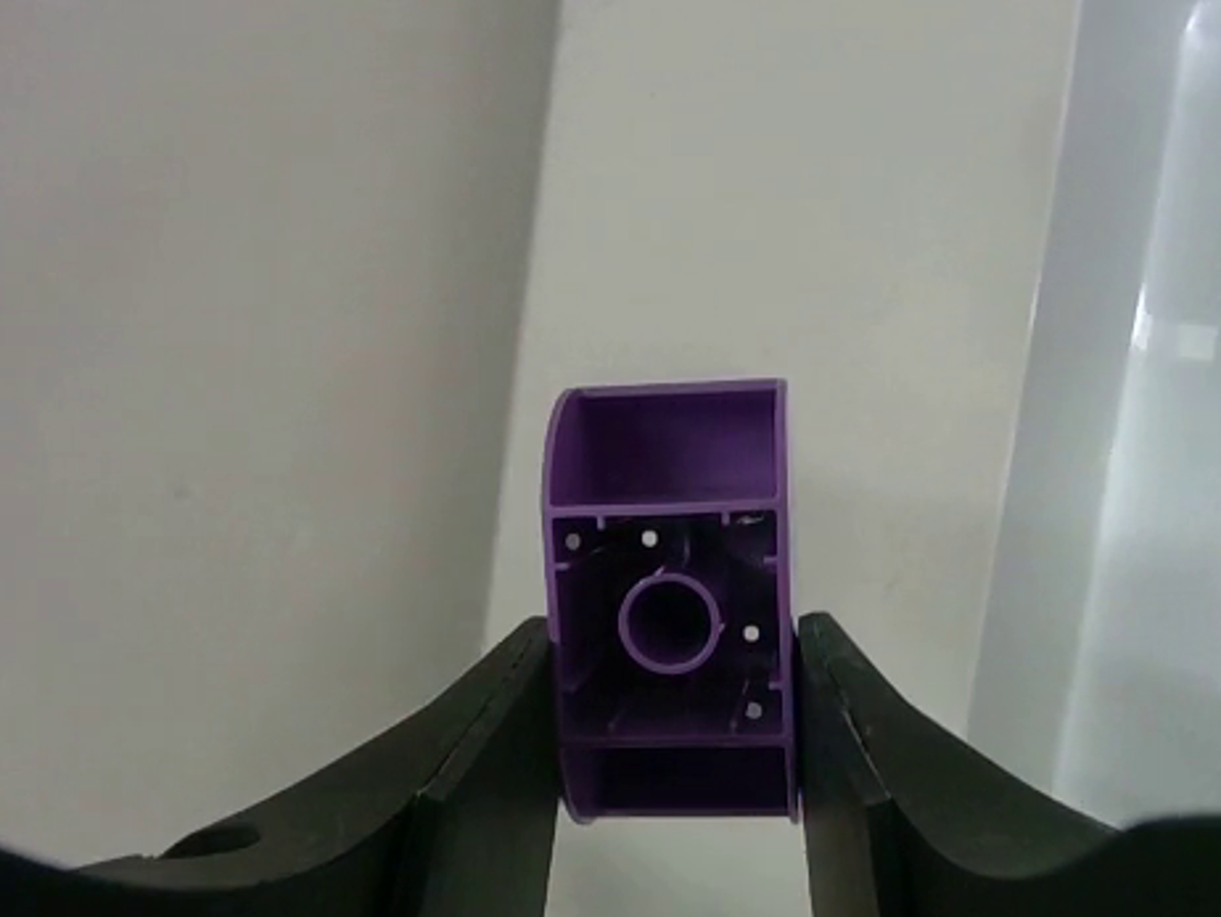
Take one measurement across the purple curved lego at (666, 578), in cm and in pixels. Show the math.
Actual span ≈ 5.8 cm
Endpoints: (661, 387), (674, 812)
Span in the image = sqrt((674 - 661)^2 + (812 - 387)^2) = 425 px
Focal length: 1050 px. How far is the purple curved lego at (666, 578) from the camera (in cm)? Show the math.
Depth = focal length * actual span / span in the image = 1050 * 5.8 / 425 = 14.3 cm
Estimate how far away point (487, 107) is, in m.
0.654
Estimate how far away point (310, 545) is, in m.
0.636
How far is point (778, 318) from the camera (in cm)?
41.3
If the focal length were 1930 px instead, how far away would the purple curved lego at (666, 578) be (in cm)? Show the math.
Depth = focal length * actual span / span in the image = 1930 * 5.8 / 425 = 26.3 cm
